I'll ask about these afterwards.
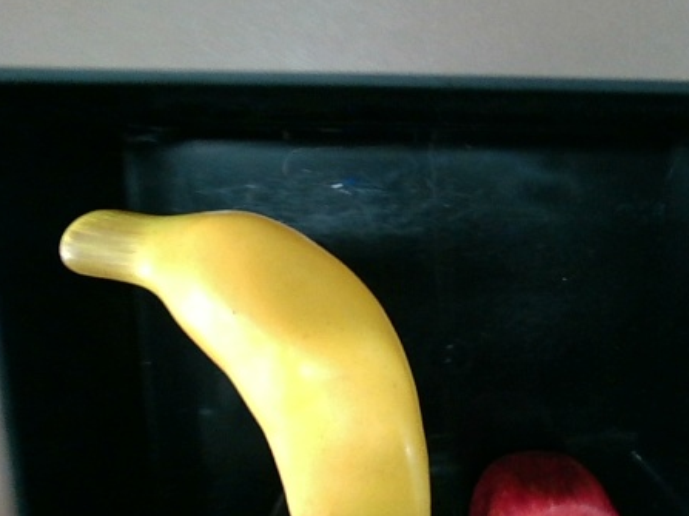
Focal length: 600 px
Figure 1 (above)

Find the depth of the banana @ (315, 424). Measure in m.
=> 0.127 m
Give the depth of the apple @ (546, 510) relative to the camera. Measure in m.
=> 0.262 m
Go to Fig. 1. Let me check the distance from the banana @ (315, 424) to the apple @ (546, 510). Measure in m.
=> 0.186 m
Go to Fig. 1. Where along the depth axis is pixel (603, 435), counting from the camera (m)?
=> 0.303 m
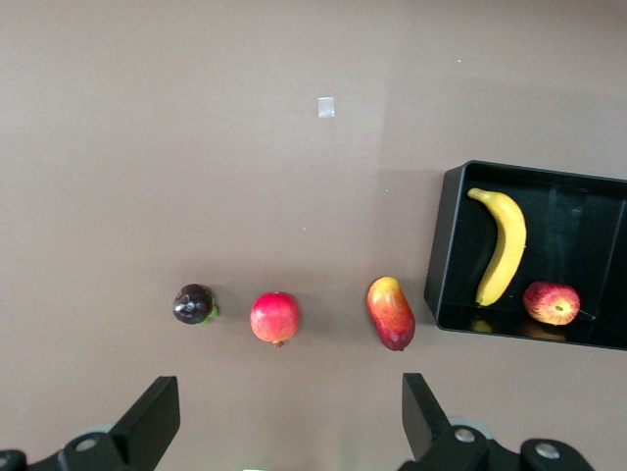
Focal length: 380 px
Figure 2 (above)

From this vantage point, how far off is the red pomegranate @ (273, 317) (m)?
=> 0.575 m
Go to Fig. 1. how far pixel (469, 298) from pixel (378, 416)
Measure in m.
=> 0.172 m
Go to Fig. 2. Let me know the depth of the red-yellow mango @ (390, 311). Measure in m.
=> 0.583 m
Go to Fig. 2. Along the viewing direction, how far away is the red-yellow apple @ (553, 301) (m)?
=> 0.580 m
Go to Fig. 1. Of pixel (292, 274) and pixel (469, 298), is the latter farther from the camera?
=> Yes
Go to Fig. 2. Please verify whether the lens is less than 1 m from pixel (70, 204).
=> Yes
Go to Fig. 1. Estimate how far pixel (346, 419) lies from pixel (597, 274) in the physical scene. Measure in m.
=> 0.206 m
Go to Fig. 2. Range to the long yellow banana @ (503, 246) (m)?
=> 0.590 m
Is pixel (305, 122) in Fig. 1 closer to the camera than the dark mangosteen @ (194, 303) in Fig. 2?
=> Yes
